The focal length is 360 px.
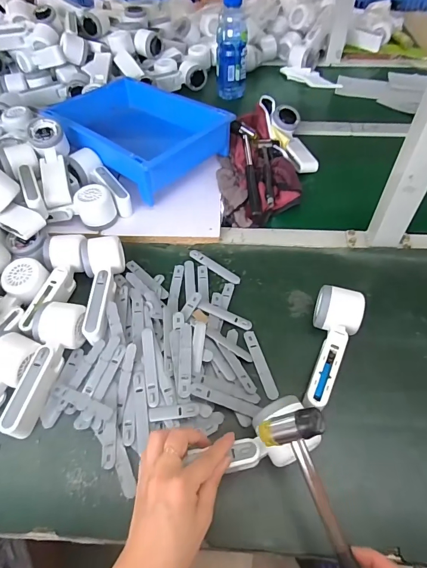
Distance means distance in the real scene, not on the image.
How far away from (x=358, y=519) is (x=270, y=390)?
6.13 inches

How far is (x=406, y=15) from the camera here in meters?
1.190

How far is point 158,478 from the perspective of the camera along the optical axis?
0.320m

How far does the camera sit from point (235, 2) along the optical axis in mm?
778

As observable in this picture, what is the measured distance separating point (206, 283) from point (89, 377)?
21.1cm

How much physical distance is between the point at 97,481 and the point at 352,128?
2.689 feet

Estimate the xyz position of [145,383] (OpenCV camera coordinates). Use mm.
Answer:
(-81, 119, 439)

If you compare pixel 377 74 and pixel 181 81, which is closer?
pixel 181 81

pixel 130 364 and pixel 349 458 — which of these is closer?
pixel 349 458

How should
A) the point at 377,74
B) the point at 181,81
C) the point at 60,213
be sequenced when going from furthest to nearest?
1. the point at 377,74
2. the point at 181,81
3. the point at 60,213

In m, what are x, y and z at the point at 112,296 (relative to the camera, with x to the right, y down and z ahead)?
(-0.145, 0.018, 0.525)

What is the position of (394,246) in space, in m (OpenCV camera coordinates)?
(0.284, -0.059, 0.573)

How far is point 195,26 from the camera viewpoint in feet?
3.290

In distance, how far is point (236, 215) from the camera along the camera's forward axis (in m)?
0.618

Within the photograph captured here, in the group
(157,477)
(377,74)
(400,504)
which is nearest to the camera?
(157,477)

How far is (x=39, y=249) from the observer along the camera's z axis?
1.787 ft

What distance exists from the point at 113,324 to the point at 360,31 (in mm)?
1062

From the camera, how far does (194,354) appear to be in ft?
1.501

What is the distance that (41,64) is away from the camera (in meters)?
0.918

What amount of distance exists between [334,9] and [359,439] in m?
1.050

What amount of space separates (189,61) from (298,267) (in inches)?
27.03

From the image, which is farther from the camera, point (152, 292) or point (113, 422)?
point (152, 292)

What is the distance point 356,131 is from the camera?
0.812m
